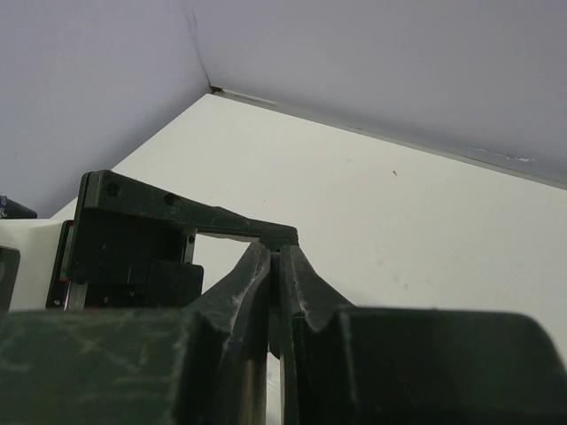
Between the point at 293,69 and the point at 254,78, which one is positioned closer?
the point at 293,69

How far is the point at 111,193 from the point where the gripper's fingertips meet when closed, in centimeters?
10.2

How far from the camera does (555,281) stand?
0.423 m

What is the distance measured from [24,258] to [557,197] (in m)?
0.623

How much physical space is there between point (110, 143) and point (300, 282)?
2.496 ft

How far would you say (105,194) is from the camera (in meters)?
0.182

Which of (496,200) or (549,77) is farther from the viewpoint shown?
(496,200)

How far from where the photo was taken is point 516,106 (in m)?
0.503

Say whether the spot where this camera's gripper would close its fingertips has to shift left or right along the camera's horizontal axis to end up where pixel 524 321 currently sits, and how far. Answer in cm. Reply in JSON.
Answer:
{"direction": "right", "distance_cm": 2.5}

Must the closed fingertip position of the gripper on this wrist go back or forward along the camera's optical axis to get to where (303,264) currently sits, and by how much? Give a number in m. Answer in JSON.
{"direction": "back", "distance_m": 0.033}

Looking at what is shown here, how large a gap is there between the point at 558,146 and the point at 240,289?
0.604m

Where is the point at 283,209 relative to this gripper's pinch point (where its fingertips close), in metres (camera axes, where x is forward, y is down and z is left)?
(0.426, -0.019, -0.007)

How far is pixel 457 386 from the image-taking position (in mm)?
29

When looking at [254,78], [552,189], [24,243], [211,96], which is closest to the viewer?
[24,243]

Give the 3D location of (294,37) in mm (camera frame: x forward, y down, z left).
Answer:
(637, -317, -25)

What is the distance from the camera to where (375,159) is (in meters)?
0.613

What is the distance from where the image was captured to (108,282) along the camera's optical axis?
0.193 metres

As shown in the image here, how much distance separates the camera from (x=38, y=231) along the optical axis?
0.581ft

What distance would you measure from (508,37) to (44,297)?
22.35 inches

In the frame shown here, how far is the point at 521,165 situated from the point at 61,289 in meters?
0.631

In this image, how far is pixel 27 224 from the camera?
6.89 inches

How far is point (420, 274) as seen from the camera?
46.0 centimetres

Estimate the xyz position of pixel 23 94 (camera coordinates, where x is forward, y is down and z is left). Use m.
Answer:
(0.583, -0.196, 0.437)

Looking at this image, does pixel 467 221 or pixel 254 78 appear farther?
pixel 254 78

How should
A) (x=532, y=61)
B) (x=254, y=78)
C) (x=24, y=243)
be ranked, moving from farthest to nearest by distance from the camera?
(x=254, y=78)
(x=532, y=61)
(x=24, y=243)

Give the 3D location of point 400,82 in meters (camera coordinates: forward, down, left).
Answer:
(0.582, -0.214, -0.200)

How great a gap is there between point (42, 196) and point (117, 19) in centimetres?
36.9
